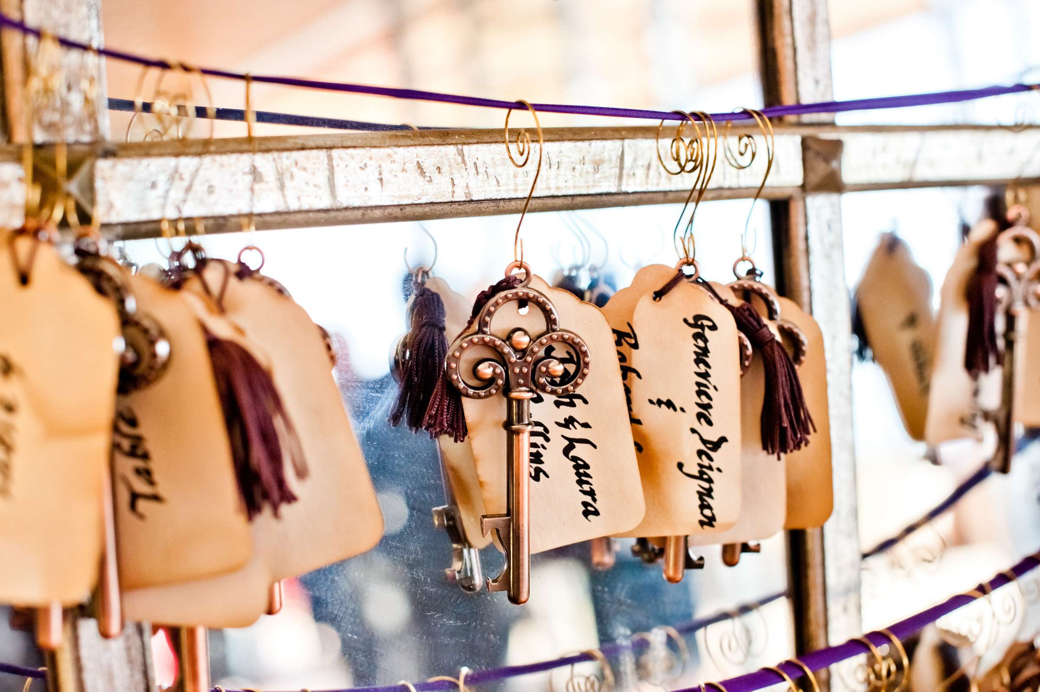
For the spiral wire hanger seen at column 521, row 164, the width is 0.7 cm.
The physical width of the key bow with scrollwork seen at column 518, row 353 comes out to 3.0 cm.
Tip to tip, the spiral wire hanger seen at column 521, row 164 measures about 4.3 cm.
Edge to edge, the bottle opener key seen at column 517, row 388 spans 2.7 cm.
